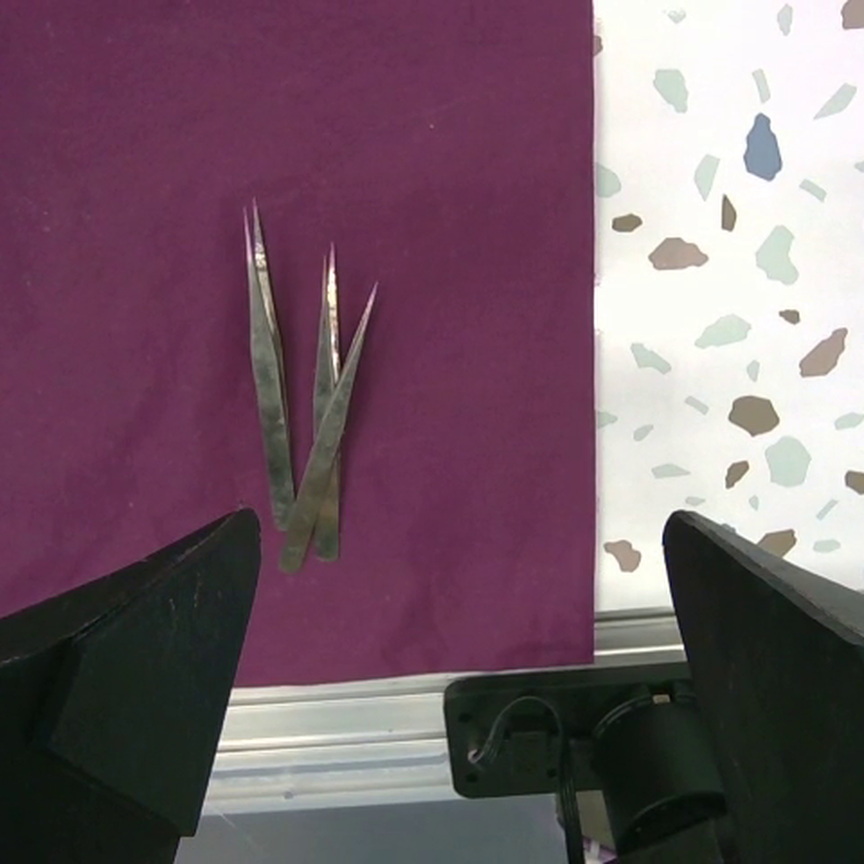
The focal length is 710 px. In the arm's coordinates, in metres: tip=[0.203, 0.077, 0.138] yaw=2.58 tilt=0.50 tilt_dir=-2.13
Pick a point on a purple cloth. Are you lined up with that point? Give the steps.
Purple cloth: pixel (76, 152)
Going straight down, the gripper lands at: (464, 367)
Offset right in the image ~ -0.131 m
Offset up in the image ~ 0.076 m
Image right, in the arm's axes = (cos(yaw), sin(yaw)) = (cos(2.58), sin(2.58)) = (-0.846, 0.533)
Image up, in the arm's axes = (-sin(yaw), cos(yaw)) = (-0.533, -0.846)
Move = offset right * image right + offset up * image up = -0.131 * (-0.846, 0.533) + 0.076 * (-0.533, -0.846) = (0.070, -0.134) m
Goal = tip + move = (0.203, 0.077) + (0.070, -0.134) = (0.273, -0.057) m
Length of the move = sqrt(0.070**2 + (-0.134)**2) = 0.151 m
Lined up (within 0.02 m)? 0.151 >= 0.02, so no
